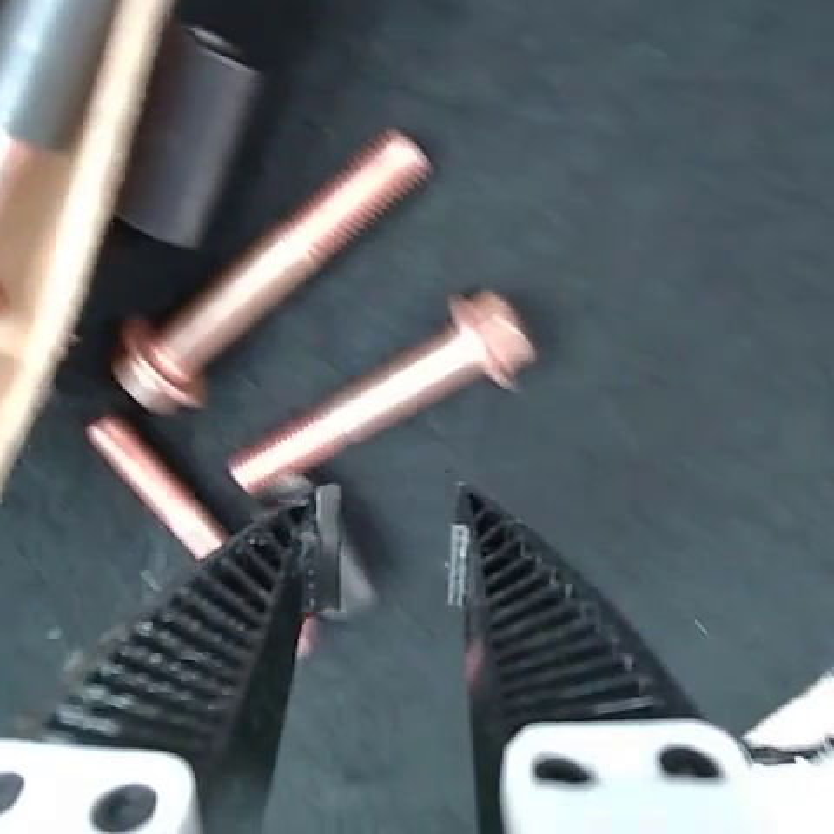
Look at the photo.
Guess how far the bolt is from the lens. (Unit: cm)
16.9
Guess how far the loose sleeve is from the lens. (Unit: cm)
14.0
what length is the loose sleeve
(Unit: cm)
3.7
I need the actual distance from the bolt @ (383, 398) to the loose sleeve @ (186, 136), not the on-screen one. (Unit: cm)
6.4
